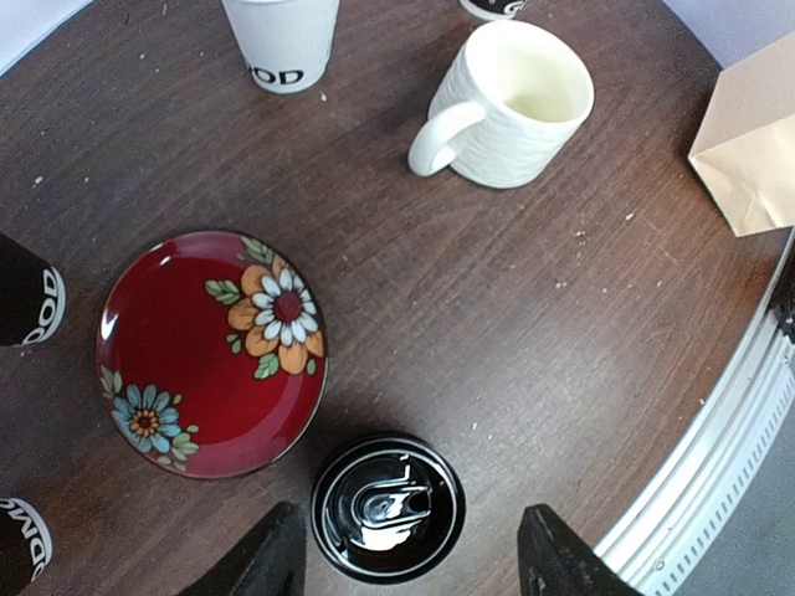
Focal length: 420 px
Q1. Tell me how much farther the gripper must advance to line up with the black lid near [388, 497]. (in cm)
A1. 10.0 cm

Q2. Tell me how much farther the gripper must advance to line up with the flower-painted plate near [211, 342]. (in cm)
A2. 15.3 cm

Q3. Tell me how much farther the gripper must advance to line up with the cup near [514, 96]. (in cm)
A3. 26.9 cm

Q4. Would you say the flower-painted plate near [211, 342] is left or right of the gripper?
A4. left

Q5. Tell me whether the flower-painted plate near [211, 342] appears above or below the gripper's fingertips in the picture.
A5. above

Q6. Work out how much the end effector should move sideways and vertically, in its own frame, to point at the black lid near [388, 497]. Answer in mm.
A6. left 14 mm, then down 108 mm

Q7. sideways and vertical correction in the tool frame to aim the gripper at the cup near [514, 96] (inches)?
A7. right 3.1 in, then up 4.7 in

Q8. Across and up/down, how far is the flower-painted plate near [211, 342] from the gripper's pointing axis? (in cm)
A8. left 12.9 cm, then down 3.4 cm

